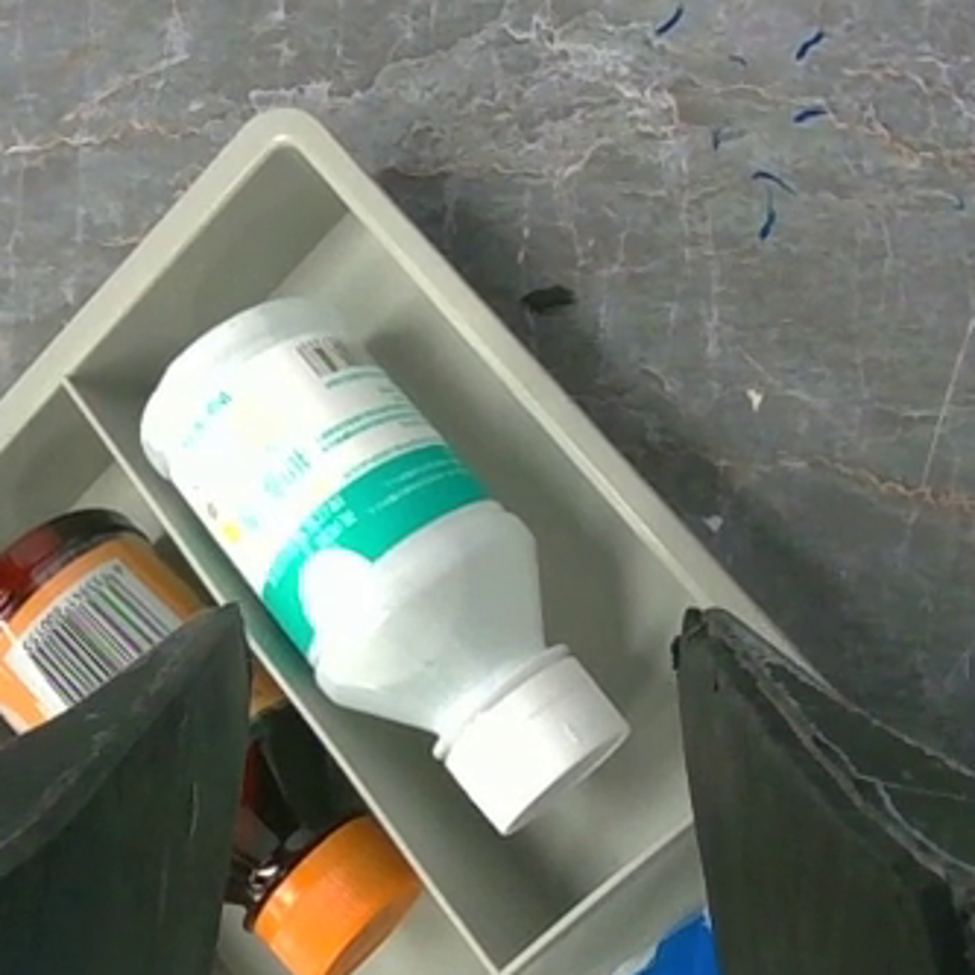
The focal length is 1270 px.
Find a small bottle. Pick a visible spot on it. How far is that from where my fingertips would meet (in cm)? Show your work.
Where the fingertips would meet: pixel (460, 633), depth ~ 15.0 cm
Small bottle: pixel (390, 560), depth ~ 20.9 cm
Forward = object depth - fingertip depth = 20.9 - 15.0 = 5.9 cm
Right of the fingertips ~ -1.2 cm
Down from the fingertips ~ -0.5 cm
Distance = sqrt(forward**2 + right**2 + down**2) = sqrt(5.9**2 + (-1.2)**2 + (-0.5)**2) = 6.0 cm
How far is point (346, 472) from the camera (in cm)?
21.4
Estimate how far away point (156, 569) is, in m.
0.247
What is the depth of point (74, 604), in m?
0.235
